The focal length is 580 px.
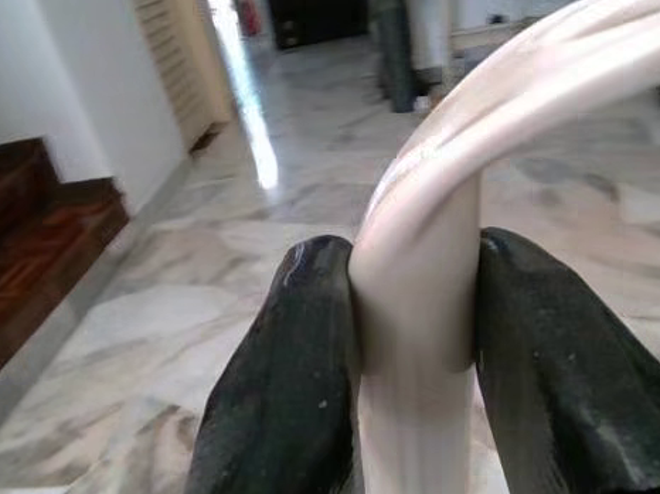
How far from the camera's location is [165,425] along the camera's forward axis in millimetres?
1191

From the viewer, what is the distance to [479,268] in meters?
0.082

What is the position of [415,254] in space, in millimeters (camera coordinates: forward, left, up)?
(76, -11, -1)

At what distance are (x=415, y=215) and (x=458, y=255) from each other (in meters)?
0.011

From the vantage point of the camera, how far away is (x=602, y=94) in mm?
63

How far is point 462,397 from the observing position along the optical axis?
0.097 m

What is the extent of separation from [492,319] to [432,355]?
0.014 m

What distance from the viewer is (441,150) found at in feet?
0.215

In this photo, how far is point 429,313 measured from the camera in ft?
0.272

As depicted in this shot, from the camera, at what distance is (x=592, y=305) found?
7.0 cm

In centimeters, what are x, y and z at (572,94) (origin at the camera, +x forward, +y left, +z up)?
(6.3, -2.7, 1.7)

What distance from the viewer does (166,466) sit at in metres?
1.094

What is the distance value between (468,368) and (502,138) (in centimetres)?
4.5

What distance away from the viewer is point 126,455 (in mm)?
1141

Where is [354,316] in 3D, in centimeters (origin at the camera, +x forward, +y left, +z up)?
(8.4, -0.4, -1.0)
